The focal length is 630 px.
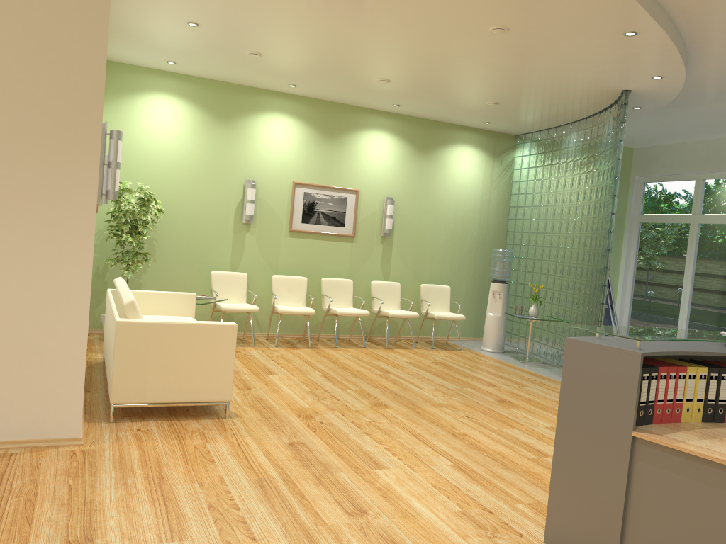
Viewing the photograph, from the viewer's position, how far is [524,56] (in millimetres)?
6003

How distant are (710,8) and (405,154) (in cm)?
492

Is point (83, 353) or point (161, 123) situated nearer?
point (83, 353)

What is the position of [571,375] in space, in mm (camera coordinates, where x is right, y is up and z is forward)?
(1042, -515, 3138)

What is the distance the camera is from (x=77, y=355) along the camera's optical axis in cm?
398

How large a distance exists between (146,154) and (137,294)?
2330 millimetres

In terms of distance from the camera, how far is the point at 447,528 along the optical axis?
10.9 feet

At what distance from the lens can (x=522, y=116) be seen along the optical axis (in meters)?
8.66

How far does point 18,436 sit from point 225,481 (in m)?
1.36

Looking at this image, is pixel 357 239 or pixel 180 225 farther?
pixel 357 239

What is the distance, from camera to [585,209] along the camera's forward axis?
322 inches

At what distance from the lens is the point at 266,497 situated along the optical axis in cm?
349

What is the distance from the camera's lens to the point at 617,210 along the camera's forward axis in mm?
11096

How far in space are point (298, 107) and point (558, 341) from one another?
4815 millimetres

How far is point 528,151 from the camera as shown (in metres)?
9.79

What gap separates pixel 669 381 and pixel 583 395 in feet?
1.40

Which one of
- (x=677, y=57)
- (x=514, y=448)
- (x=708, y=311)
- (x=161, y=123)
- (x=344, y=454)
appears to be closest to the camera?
(x=344, y=454)

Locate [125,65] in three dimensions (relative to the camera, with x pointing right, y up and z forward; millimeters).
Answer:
(-2912, 2530, 7697)

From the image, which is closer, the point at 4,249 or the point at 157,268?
the point at 4,249

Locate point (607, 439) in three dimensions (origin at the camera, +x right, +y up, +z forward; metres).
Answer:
(1.16, -0.79, 2.98)

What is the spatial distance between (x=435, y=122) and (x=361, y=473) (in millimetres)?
6646

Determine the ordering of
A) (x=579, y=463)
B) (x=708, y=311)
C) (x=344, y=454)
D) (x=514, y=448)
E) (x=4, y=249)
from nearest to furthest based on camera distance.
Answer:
(x=579, y=463) < (x=4, y=249) < (x=344, y=454) < (x=514, y=448) < (x=708, y=311)

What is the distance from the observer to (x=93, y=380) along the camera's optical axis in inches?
222
